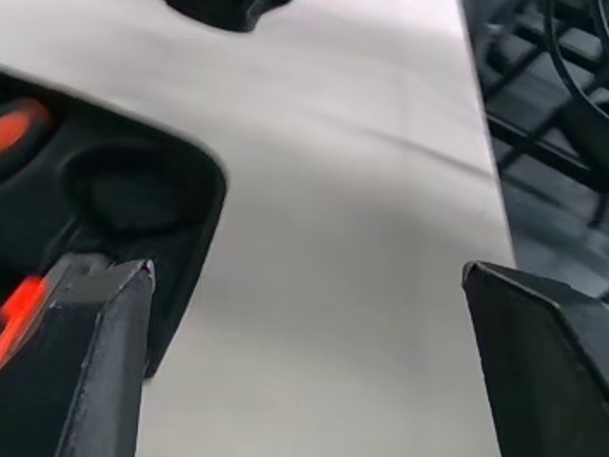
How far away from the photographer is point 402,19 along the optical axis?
521 millimetres

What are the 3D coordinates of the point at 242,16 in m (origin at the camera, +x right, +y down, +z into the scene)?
(-0.022, -0.073, 0.238)

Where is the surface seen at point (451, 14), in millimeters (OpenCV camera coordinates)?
(116, -171, 562)

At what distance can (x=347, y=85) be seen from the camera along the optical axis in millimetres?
407

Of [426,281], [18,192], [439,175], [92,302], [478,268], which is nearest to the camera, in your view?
[92,302]

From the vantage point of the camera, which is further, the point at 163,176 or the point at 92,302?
the point at 163,176

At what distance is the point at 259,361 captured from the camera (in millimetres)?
225

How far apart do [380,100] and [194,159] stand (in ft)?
0.583

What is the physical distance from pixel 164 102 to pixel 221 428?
18.1 centimetres

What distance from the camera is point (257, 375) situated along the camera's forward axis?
0.725 ft

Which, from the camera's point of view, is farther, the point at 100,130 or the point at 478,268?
the point at 100,130

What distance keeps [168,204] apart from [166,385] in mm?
75

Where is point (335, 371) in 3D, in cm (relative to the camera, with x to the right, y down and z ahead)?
(1.0, 4.9, 23.3)

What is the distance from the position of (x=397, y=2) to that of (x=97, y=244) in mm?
396

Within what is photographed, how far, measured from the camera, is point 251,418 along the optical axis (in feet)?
0.681

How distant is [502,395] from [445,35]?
1.534 ft

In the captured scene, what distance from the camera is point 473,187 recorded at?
0.364m

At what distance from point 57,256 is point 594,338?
0.177 metres

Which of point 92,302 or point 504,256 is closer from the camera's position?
point 92,302

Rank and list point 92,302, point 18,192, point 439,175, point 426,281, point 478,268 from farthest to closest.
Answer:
1. point 439,175
2. point 426,281
3. point 18,192
4. point 478,268
5. point 92,302

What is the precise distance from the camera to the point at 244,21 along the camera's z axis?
0.240 metres

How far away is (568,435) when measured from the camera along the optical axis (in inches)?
2.89

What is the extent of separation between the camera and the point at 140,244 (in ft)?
0.759
